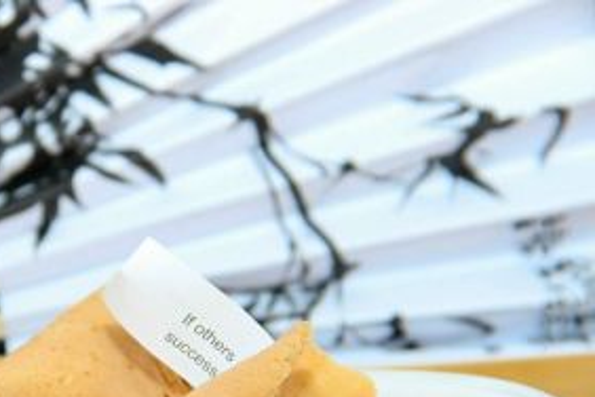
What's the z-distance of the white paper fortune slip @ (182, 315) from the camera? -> About 475 mm
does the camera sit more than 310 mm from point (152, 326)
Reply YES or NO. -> YES
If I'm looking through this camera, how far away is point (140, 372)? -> About 480 mm
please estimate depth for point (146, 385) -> About 479 mm
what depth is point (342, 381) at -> About 444 mm
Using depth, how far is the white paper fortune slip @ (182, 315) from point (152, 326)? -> About 7 mm
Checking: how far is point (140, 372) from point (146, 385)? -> About 3 mm
